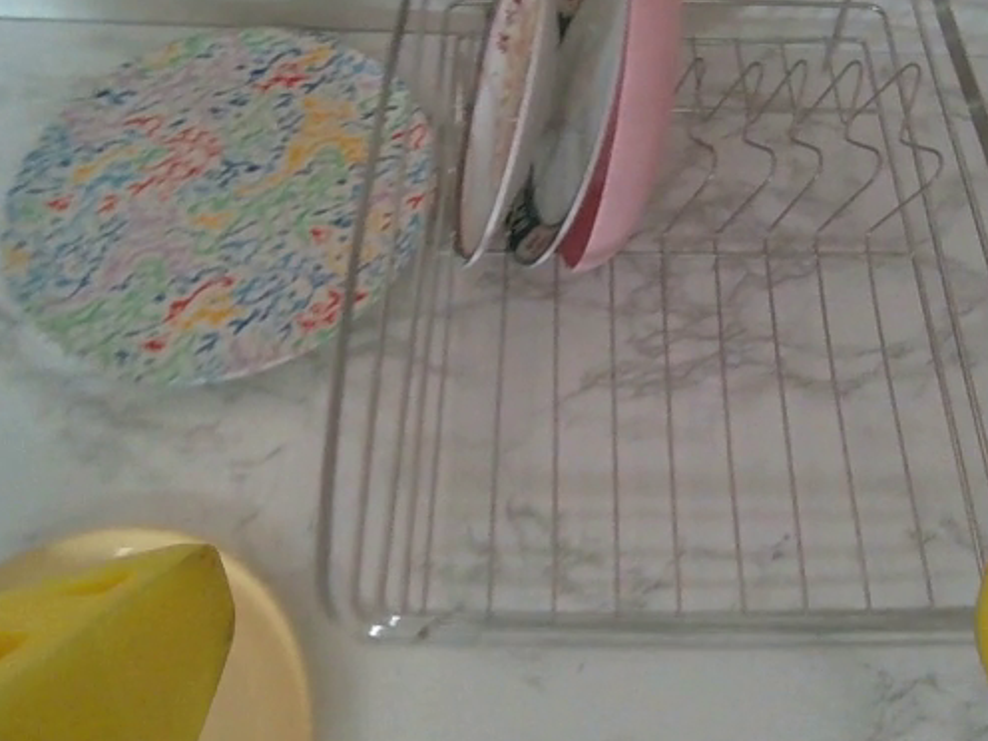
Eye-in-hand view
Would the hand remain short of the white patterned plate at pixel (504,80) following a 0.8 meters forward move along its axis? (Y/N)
N
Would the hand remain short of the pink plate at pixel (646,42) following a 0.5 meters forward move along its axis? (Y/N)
N
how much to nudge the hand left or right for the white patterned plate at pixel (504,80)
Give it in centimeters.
6.1 centimeters left
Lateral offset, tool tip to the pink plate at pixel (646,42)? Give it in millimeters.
15 millimeters right
